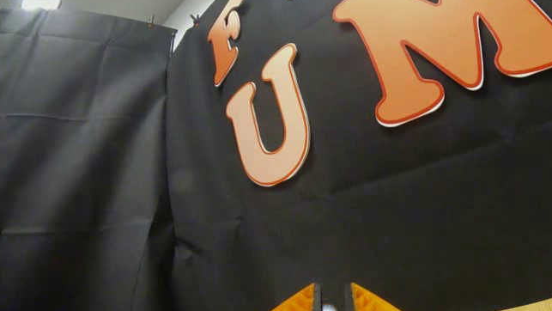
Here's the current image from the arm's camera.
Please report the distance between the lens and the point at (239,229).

71.1cm

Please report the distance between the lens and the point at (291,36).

59.0cm

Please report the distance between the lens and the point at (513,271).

24.5cm

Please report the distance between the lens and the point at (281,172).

60.2cm

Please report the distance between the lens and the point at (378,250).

42.0cm

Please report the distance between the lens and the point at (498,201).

27.8cm

